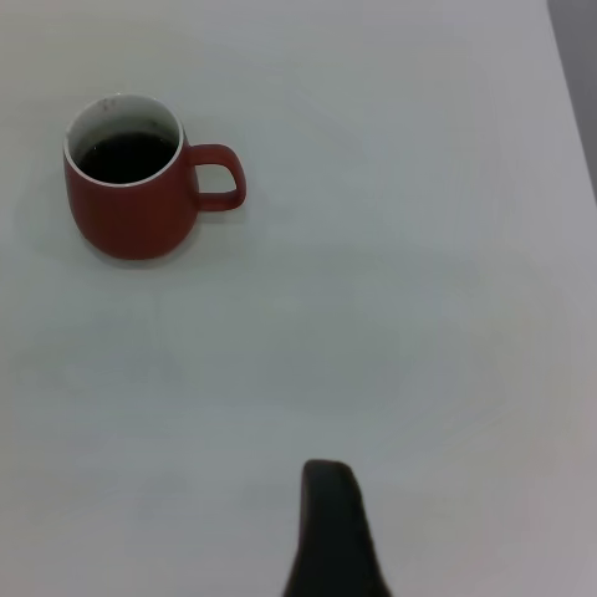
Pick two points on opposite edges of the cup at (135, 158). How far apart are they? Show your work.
True span ≈ 11.3 cm
Edge pixels: (98, 100), (185, 235)
Span in the image = sqrt((185 - 98)^2 + (235 - 100)^2) = 161 px
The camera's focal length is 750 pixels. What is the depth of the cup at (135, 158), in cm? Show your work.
Distance = focal length * true span / span in the image = 750 * 11.3 / 161 = 52.6 cm
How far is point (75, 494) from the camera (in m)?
0.48
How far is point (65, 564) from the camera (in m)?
0.46
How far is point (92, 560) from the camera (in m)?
0.46
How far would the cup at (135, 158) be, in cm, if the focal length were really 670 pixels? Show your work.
Distance = focal length * true span / span in the image = 670 * 11.3 / 161 = 47.0 cm
